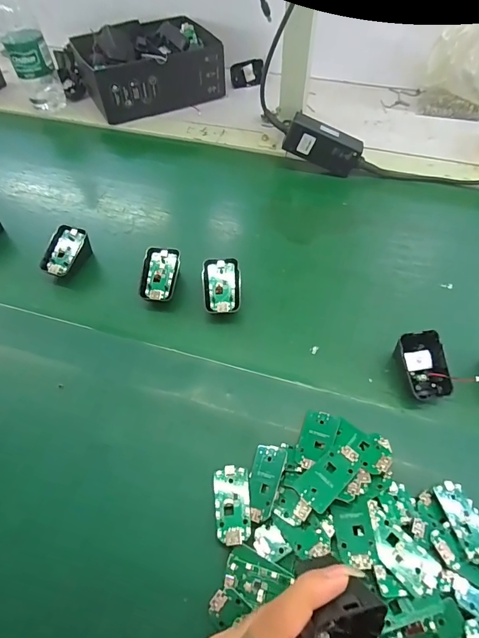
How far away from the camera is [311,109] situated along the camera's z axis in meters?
0.73

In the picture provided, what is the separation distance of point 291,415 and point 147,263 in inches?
9.92

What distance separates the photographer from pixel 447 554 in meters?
0.30

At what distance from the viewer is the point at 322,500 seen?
0.32m

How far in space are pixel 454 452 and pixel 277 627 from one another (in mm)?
259

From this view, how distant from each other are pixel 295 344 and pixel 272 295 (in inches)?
2.81

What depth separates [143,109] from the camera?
0.70 metres

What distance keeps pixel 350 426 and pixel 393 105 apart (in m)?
0.66

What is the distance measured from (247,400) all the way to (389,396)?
0.15 metres

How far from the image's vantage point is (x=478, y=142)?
0.65 meters

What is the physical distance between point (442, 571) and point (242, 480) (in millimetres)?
172

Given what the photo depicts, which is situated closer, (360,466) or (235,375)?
(360,466)

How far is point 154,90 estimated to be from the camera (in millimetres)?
688

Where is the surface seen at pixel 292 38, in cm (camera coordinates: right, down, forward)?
(7.3, -38.6, 52.6)

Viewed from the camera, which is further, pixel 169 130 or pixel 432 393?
pixel 169 130

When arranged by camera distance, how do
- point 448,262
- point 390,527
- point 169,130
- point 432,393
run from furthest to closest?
point 169,130 > point 448,262 > point 432,393 > point 390,527

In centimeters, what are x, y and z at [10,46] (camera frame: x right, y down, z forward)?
(-39.0, -46.4, 65.1)

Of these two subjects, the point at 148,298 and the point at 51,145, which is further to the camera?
the point at 51,145

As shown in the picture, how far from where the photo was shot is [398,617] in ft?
0.93

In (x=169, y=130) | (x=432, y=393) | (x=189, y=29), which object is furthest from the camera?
(x=189, y=29)

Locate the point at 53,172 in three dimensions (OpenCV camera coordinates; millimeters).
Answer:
(-312, -246, 641)

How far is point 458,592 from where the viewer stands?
0.964 ft

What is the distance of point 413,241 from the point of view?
52.4 centimetres
